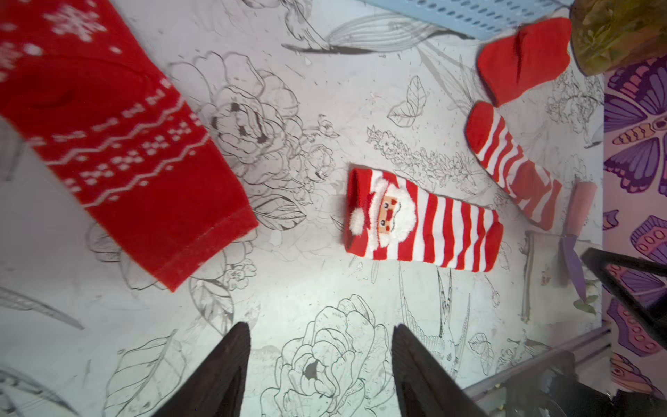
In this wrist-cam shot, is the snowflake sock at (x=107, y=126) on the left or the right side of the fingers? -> Confirmed: left.
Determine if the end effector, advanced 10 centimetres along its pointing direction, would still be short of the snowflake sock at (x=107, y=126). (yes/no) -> No
